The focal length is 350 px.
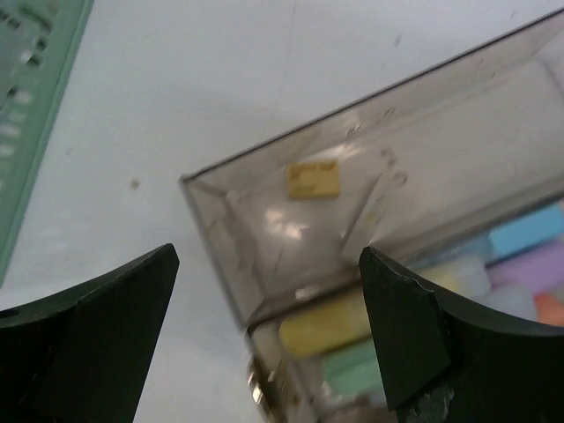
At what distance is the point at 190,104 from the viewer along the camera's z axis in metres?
0.236

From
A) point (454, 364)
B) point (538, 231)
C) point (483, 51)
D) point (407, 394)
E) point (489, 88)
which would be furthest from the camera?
point (489, 88)

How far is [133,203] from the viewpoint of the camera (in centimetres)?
23.7

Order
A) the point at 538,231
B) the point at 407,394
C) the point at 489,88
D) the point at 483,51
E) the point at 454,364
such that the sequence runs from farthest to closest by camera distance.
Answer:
the point at 489,88 → the point at 538,231 → the point at 483,51 → the point at 407,394 → the point at 454,364

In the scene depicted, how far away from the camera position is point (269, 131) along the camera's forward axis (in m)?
0.230

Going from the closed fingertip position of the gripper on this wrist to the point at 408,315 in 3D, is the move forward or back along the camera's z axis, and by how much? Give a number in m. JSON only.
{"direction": "back", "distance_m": 0.054}

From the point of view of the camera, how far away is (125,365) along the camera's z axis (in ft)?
0.340

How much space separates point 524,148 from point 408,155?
7.1 cm

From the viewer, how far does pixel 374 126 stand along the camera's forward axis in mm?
216

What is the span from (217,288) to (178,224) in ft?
0.166

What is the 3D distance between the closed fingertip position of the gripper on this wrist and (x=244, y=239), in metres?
0.078

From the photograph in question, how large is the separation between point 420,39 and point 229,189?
6.22 inches

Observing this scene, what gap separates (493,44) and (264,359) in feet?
0.606

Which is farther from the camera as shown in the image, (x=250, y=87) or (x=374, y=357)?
(x=250, y=87)

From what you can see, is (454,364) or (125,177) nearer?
(454,364)

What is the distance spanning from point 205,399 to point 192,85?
0.211m

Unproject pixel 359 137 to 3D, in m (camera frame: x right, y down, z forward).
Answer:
(0.049, -0.051, 0.221)

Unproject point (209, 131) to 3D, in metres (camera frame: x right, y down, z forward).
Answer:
(-0.050, -0.058, 0.234)

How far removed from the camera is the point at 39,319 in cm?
7.1

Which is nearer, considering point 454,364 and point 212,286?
point 454,364

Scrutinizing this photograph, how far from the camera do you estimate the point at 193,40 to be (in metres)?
0.239

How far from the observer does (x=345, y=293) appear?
19.5 centimetres

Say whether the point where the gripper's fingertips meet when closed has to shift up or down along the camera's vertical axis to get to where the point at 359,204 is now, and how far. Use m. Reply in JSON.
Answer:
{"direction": "up", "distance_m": 0.025}

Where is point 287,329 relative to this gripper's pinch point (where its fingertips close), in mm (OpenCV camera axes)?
(9, 47, 45)

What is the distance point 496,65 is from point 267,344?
20.7 cm

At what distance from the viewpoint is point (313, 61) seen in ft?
0.753

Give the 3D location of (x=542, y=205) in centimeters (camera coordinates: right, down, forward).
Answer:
(14.7, -0.6, 19.3)
